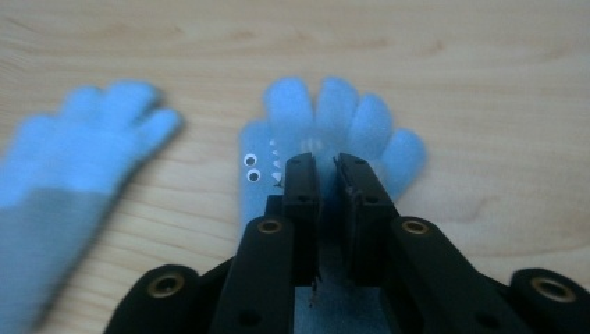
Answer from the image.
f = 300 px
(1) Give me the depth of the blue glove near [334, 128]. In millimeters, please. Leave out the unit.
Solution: 143
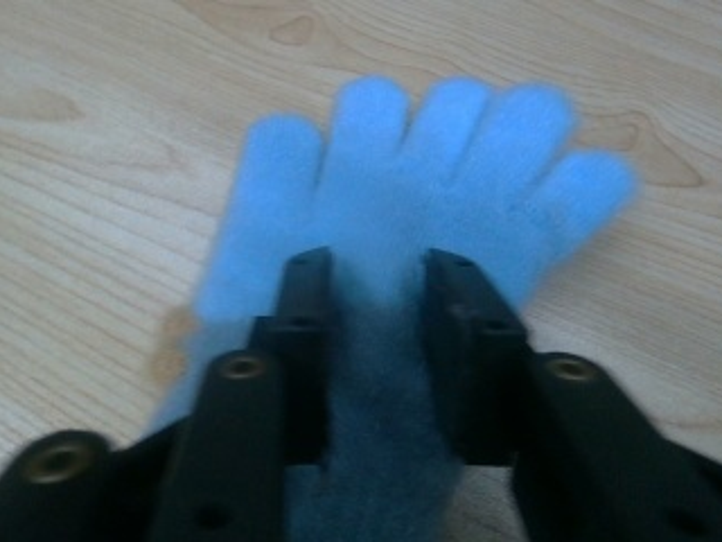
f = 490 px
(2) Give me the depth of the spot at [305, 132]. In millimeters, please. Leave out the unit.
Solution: 115
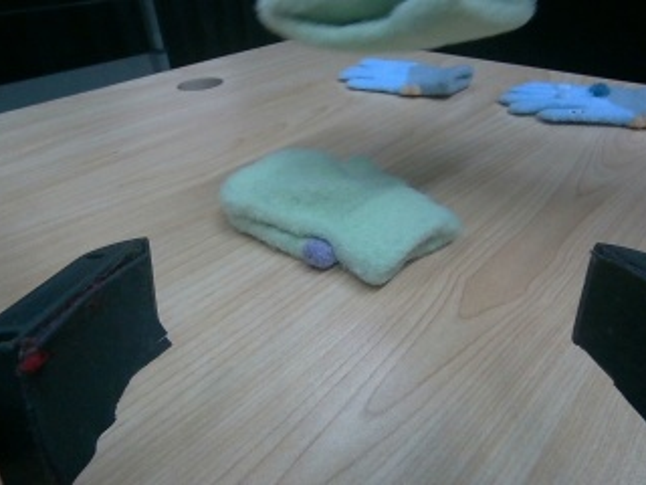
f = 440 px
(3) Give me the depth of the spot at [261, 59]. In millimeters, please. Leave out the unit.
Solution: 553
